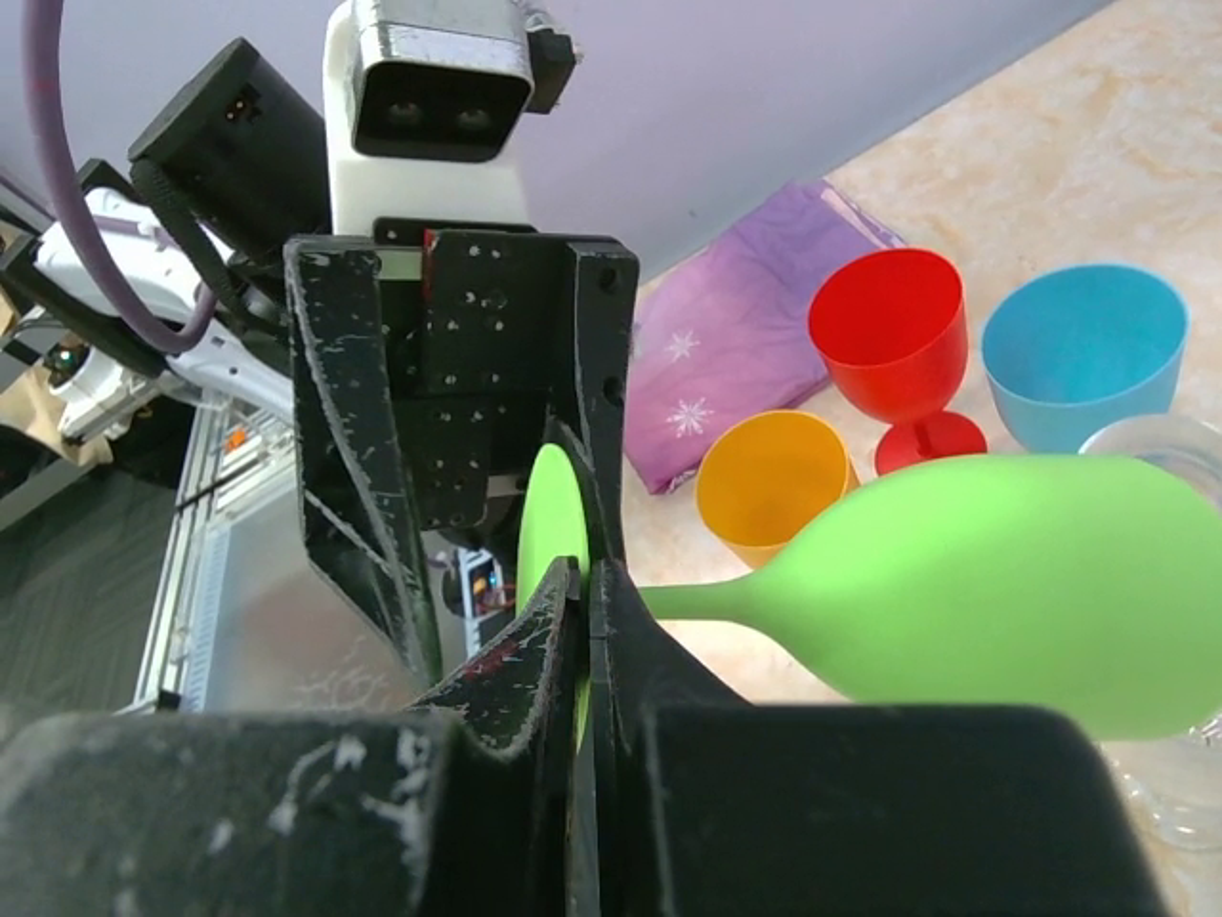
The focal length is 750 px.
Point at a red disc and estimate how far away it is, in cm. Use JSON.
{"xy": [951, 434], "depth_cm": 52.4}
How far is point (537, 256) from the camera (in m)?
0.218
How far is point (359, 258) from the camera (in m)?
0.189
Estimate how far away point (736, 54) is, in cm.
70.1
